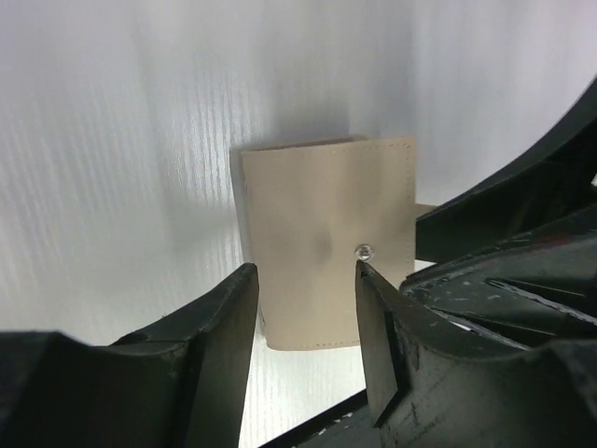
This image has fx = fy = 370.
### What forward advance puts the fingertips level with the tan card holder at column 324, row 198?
about 3.2 cm

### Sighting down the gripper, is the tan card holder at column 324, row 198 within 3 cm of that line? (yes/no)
yes

